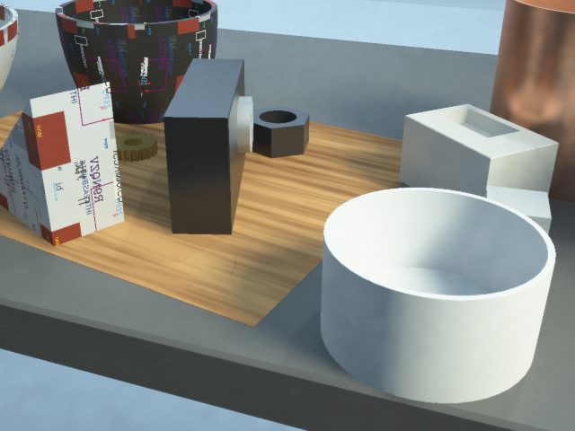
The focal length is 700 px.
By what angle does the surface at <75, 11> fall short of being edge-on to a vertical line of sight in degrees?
About 1°
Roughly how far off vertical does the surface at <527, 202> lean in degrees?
About 90°
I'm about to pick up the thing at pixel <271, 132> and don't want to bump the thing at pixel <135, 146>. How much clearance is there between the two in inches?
About 2.2 inches
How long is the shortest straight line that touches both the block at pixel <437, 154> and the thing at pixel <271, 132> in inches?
About 2.7 inches
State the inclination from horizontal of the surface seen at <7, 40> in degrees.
About 81°
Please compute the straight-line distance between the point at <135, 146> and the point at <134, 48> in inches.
About 2.7 inches
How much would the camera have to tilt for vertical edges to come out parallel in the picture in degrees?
About 28°
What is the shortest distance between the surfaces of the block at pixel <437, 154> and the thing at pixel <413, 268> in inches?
About 2.1 inches
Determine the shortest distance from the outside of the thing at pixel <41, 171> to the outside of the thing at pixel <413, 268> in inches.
About 5.0 inches
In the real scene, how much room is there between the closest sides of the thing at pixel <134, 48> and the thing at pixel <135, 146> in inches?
About 1.3 inches
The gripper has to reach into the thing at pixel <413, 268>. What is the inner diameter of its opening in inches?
About 3.2 inches
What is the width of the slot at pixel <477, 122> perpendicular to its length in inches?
About 0.9 inches
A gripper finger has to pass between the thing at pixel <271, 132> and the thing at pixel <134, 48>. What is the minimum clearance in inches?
About 2.2 inches
